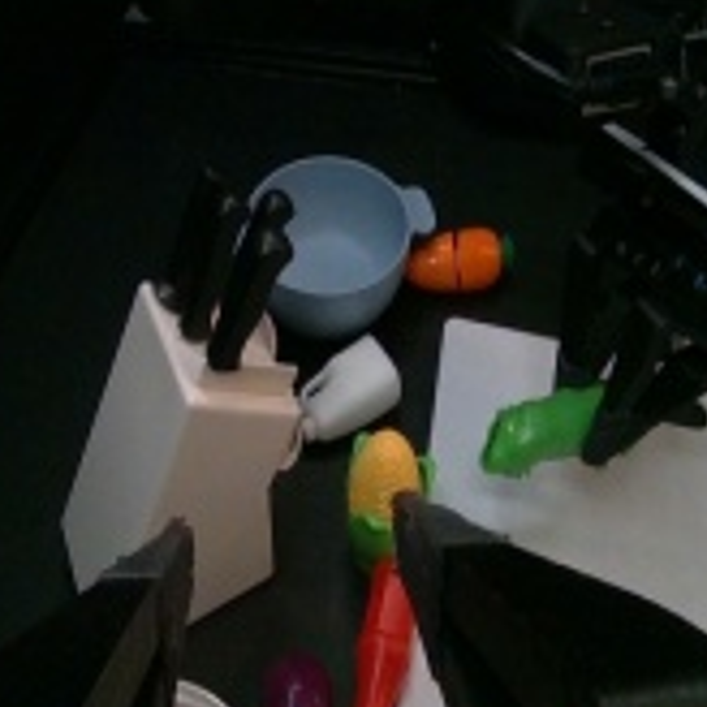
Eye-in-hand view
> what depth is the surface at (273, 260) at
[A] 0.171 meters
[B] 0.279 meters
B
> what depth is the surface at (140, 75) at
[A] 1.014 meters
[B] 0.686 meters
B
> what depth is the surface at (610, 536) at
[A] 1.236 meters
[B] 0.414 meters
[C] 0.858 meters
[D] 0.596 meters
B
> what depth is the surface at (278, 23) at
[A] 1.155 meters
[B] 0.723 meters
B
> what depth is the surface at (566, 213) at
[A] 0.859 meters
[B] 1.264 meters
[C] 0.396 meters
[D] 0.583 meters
D
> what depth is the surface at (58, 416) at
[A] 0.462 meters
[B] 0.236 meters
A
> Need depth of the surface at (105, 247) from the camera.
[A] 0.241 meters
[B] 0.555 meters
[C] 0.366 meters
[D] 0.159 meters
B
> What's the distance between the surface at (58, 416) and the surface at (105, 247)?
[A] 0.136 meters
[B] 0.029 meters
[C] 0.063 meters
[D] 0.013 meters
A
